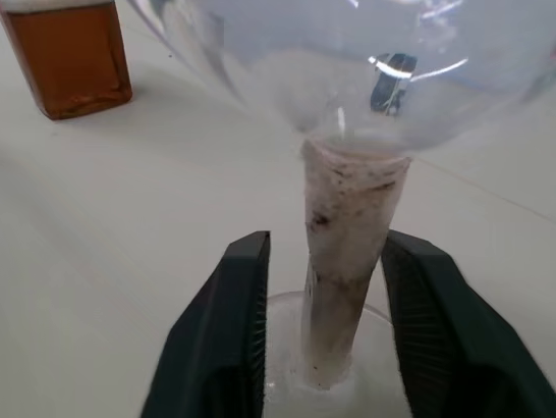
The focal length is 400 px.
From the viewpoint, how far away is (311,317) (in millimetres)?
94

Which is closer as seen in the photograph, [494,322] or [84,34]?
[494,322]

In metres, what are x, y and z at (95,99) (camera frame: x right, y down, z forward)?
(-0.120, -0.072, 0.263)

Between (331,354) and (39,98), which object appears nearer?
(331,354)

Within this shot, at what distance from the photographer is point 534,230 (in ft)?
0.61

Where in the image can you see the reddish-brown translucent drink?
[66, 58]

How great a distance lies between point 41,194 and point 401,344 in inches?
7.66

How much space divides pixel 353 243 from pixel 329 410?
55mm

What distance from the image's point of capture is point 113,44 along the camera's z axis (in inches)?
10.05

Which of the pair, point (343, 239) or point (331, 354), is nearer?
point (343, 239)

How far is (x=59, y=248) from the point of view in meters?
0.17

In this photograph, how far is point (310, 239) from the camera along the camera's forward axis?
0.261 feet

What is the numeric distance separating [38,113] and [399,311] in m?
0.29

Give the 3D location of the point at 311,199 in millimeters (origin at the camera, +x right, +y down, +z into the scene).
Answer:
(6, -2, 73)

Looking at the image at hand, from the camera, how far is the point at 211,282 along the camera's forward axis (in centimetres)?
7.6

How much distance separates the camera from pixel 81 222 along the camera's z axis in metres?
0.19

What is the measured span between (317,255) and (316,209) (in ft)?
0.04

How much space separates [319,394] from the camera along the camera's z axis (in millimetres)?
108
